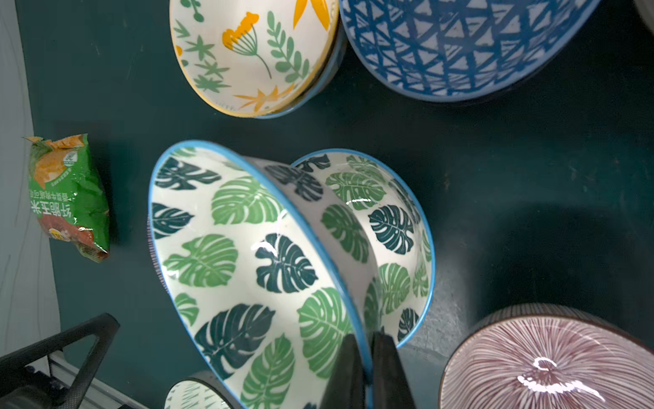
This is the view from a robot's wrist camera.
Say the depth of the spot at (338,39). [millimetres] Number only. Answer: 164
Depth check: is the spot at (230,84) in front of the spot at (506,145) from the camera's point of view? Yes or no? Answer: No
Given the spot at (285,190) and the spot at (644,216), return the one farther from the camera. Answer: spot at (644,216)
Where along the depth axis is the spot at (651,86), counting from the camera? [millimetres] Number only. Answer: 132
